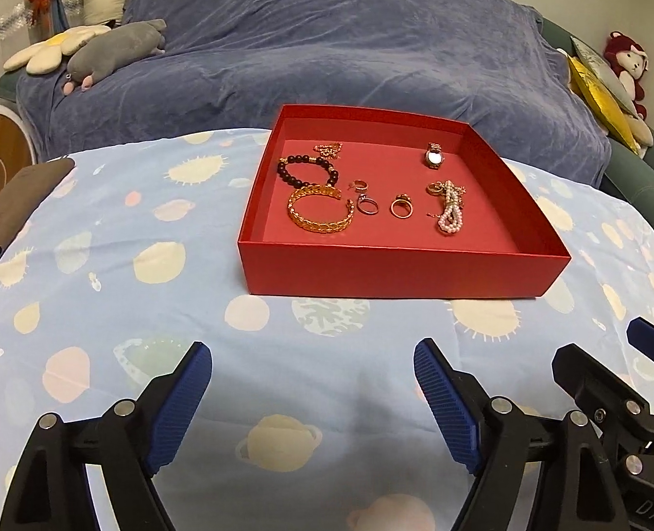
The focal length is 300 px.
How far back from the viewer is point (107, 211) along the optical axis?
0.801ft

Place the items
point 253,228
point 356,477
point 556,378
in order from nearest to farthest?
point 556,378, point 356,477, point 253,228

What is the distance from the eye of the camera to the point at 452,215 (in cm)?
26.3

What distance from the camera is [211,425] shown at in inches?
5.48

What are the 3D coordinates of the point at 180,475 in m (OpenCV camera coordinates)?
(-0.077, 0.112, 0.117)

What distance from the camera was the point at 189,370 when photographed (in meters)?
0.09

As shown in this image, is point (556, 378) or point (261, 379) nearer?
point (556, 378)

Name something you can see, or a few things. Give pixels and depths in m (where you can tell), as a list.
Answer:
- thin gold chain [329, 150]
- pearl bracelet [451, 213]
- red tray [390, 271]: 0.183 m
- blue cover [336, 48]: 0.824 m
- dark bead bracelet [307, 169]
- brown phone [13, 213]

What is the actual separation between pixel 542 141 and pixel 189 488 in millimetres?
1116

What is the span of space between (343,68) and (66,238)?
2.454ft

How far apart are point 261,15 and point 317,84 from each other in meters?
0.54

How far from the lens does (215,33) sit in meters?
0.86

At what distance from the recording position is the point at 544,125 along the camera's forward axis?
70.8 centimetres

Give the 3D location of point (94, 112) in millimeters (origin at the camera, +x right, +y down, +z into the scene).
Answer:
(-713, -480, 636)

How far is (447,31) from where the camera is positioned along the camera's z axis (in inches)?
34.16

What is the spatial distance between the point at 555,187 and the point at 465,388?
1.489ft

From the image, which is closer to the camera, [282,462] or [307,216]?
[282,462]

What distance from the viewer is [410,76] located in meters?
0.69
